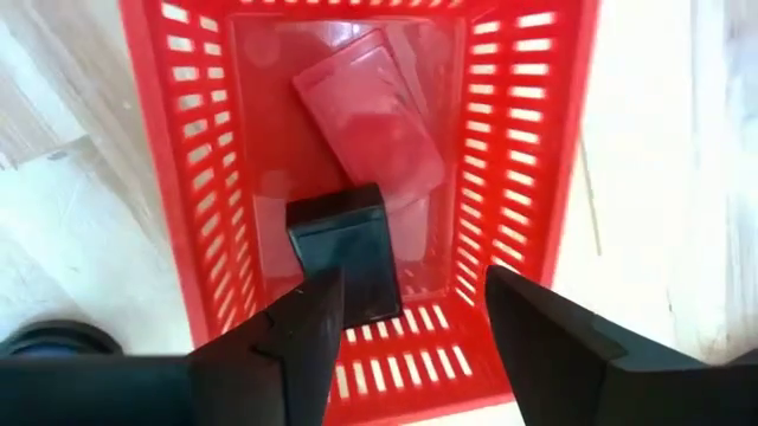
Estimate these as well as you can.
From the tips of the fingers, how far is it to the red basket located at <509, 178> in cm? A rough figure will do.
6 cm
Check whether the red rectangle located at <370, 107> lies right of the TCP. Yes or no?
no
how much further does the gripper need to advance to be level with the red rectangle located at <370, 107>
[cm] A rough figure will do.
5 cm
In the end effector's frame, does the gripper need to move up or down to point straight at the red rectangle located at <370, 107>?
up
